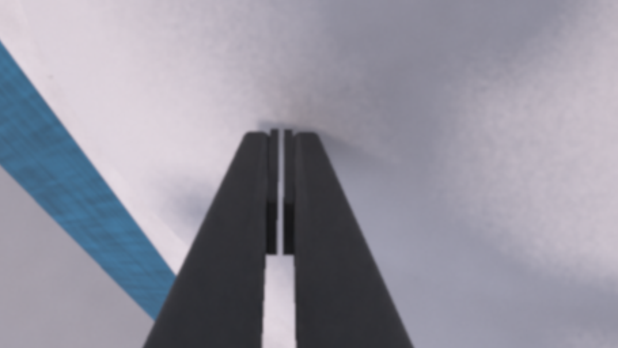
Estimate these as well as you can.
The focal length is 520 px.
Input: Gripper aimed at point (x=200, y=220), within 2 cm? Write 1 for yes and 0 for no.
Output: 0
Input: By how much should the gripper move forward to bring its tips level with point (x=200, y=220)? I need it in cm. No need to be exact.
Output: 2 cm
Input: How far are the fingers' ends from the plate seen at (x=416, y=48)? I need it in cm. No need to be exact.
Output: 5 cm
